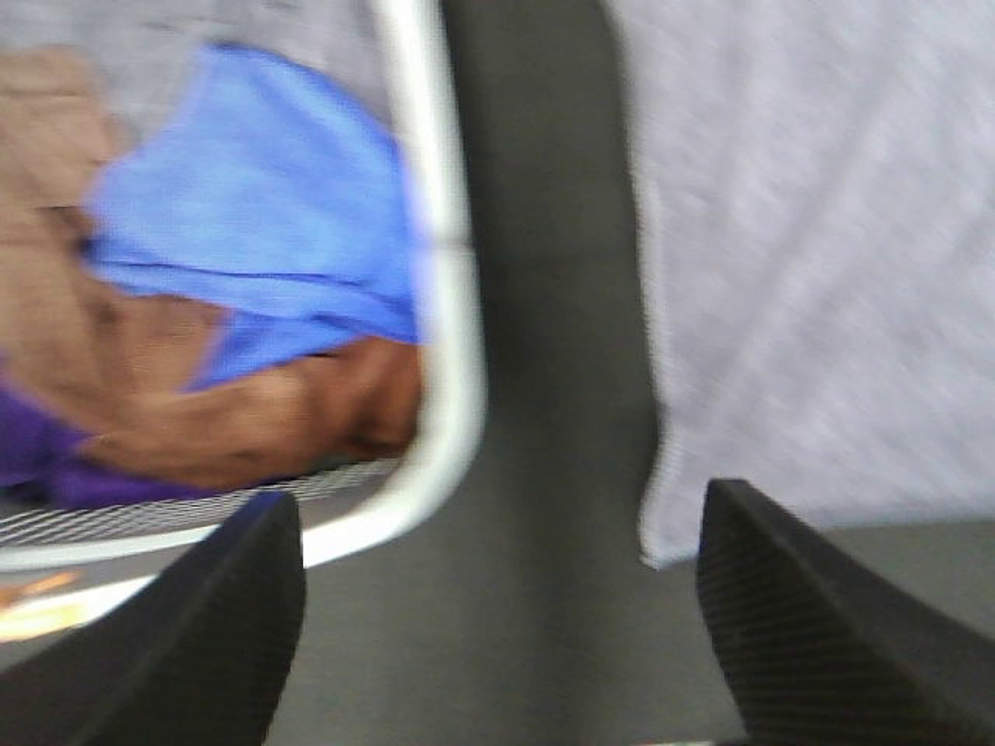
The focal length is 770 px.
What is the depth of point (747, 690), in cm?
10.4
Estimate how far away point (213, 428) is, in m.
0.335
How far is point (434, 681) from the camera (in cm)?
40.1
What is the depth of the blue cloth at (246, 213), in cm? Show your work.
Actual span ≈ 15.3 cm
Endpoints: (211, 45), (278, 362)
Span in pixels = √((278 − 211)² + (362 − 45)²) = 324 px
Depth = focal length × actual span ÷ span in pixels = 770 × 15.3 ÷ 324 = 36.4 cm
